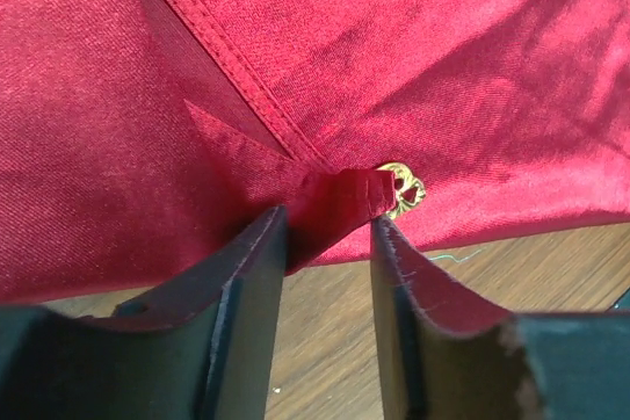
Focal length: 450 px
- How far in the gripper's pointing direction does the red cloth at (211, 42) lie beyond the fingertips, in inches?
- 1.2 in
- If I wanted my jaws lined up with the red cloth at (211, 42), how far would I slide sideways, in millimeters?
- 33 mm to the left
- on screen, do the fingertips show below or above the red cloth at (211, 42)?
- below
